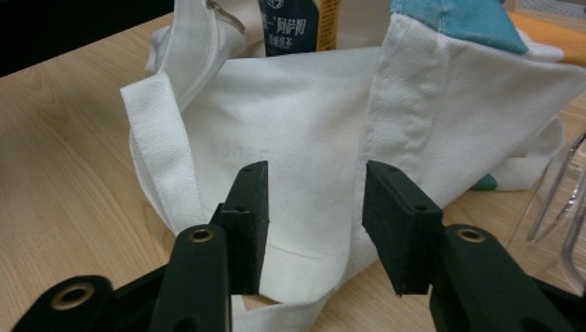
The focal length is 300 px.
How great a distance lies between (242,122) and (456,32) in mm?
128

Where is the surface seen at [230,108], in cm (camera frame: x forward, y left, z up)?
(20.6, 4.3, 3.9)

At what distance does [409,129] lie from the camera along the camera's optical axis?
0.126 metres

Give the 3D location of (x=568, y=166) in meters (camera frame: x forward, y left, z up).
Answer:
(0.203, -0.188, -0.001)

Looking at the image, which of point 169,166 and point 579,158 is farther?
point 579,158

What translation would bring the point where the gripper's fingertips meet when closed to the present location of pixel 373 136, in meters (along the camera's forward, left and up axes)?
(0.009, -0.024, 0.018)

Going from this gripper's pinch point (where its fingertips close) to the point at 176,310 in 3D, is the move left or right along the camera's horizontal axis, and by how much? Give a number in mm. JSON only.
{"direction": "left", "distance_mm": 28}

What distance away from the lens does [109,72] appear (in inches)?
12.59

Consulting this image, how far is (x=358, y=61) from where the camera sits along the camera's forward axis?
0.588 feet

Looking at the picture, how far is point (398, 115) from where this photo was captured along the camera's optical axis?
0.122 metres

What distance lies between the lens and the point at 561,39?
0.144m

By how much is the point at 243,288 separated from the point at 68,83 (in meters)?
0.341

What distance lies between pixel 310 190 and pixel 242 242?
10.2 centimetres

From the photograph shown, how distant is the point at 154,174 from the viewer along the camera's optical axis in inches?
5.57

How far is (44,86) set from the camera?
30.8 centimetres

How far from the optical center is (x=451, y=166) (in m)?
0.140

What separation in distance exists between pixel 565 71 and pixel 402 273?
127mm

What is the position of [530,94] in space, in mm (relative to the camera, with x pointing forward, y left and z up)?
(136, -108, 32)

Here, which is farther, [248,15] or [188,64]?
[248,15]

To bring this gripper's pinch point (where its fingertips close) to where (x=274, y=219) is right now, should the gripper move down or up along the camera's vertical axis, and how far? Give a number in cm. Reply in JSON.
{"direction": "down", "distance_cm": 2.5}

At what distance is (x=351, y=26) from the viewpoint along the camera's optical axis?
0.204 m

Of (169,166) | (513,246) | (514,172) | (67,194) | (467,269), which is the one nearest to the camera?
(467,269)

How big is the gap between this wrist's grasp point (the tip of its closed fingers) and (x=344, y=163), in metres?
0.064

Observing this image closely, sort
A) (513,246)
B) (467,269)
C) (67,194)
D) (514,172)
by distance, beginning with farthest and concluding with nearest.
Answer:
1. (67,194)
2. (514,172)
3. (513,246)
4. (467,269)

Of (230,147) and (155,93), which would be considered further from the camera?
(230,147)

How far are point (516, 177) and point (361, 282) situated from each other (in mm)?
122

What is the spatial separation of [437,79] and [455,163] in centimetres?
4.3
